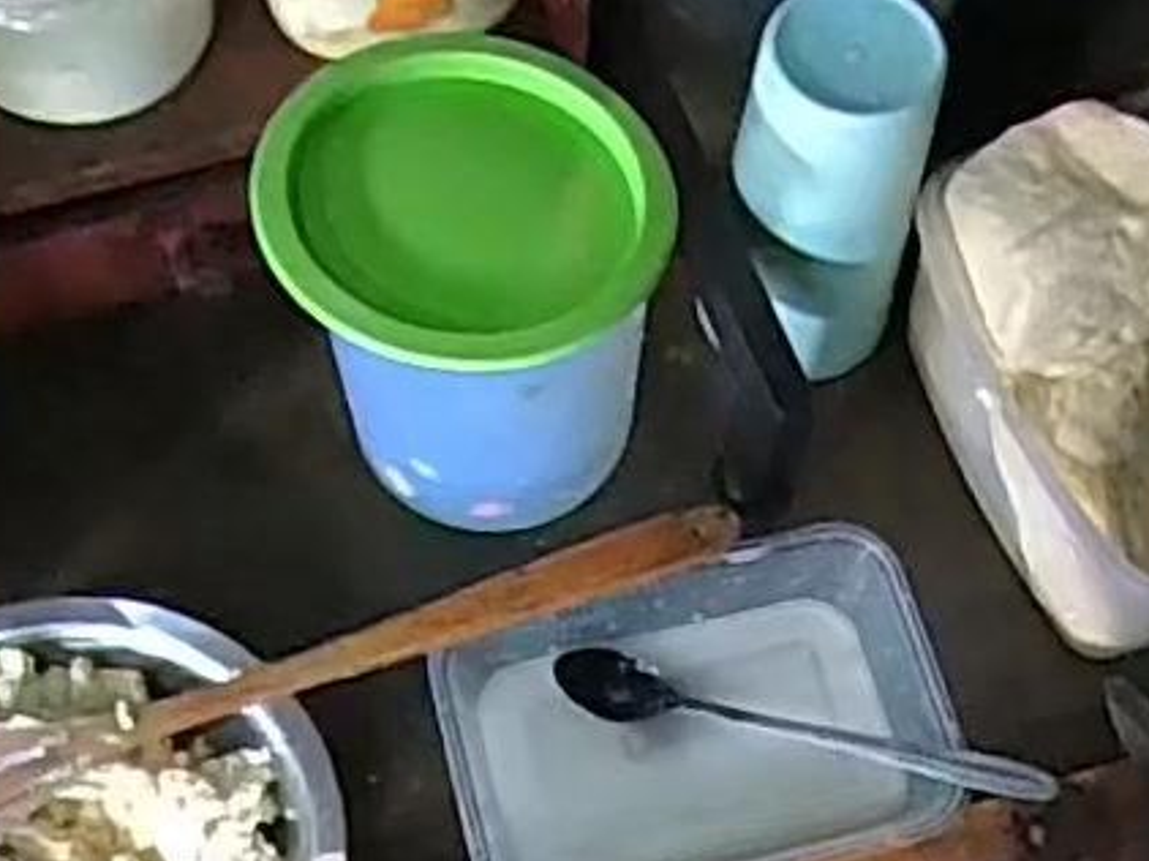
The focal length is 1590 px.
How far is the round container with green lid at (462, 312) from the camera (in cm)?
54.9
